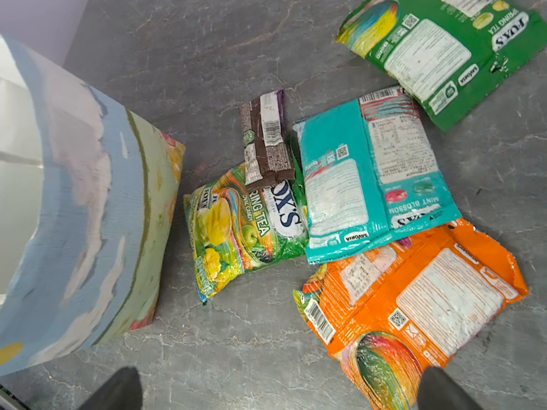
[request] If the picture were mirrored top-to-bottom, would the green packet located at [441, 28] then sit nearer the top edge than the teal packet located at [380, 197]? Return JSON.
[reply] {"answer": "no"}
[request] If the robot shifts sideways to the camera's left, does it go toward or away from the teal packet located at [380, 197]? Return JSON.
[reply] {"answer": "away from"}
